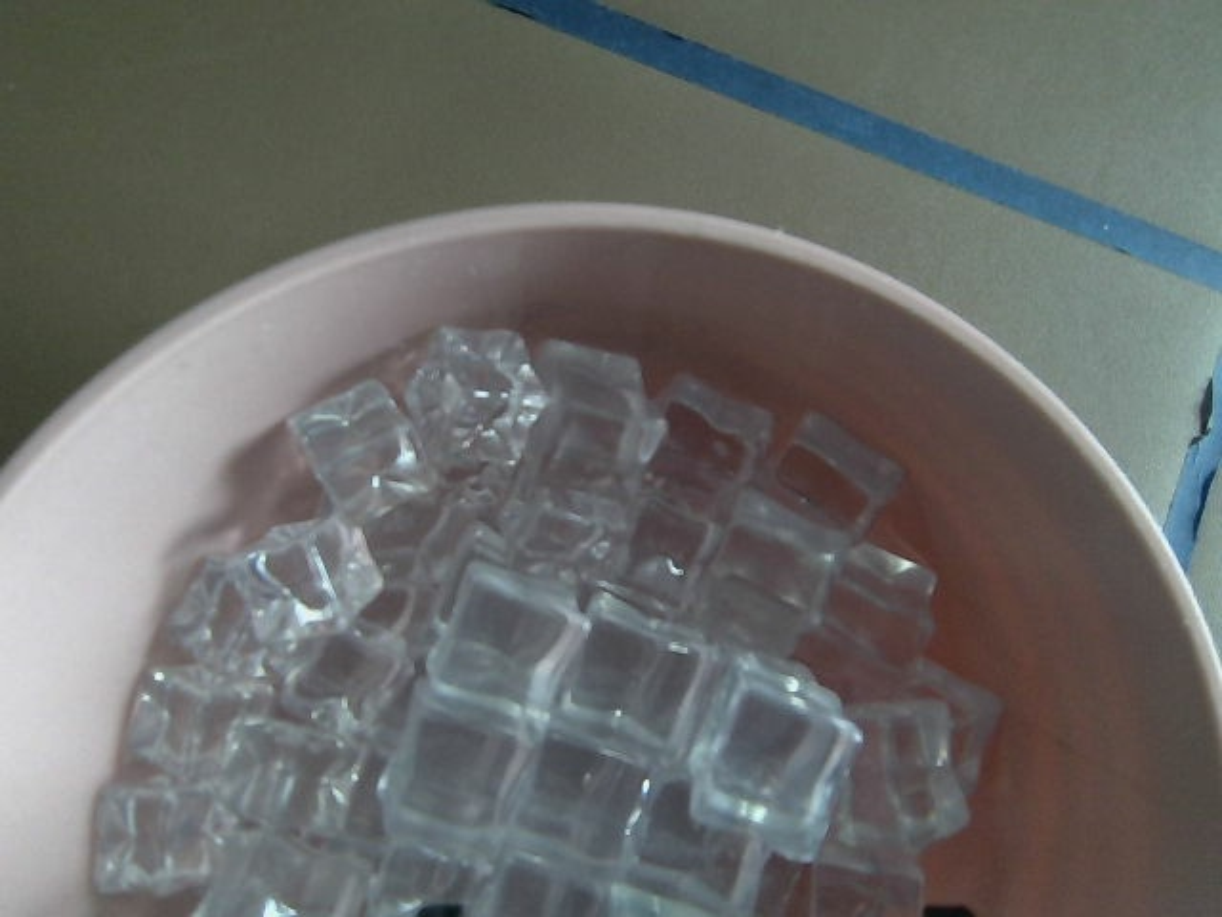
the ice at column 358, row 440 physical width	0.8 inches.
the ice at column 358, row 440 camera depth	6.4 inches.
